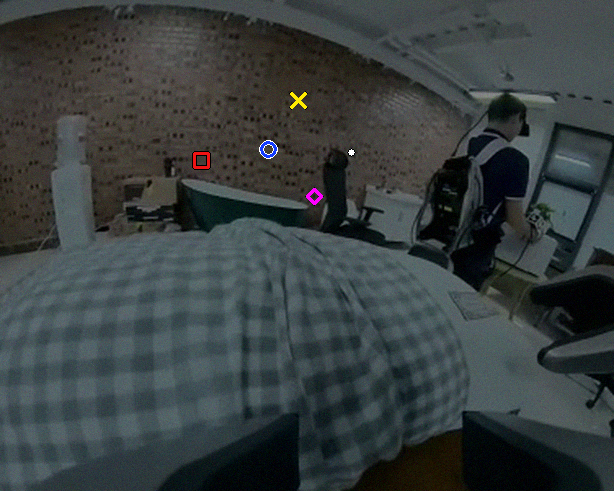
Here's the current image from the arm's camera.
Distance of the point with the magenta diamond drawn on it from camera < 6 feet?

no

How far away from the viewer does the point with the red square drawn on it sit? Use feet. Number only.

9.3

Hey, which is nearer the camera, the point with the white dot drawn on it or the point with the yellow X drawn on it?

point with the yellow X drawn on it

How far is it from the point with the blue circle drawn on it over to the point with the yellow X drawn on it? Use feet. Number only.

2.3

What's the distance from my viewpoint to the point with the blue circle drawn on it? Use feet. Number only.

10.0

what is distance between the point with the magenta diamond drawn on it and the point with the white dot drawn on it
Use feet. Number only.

2.7

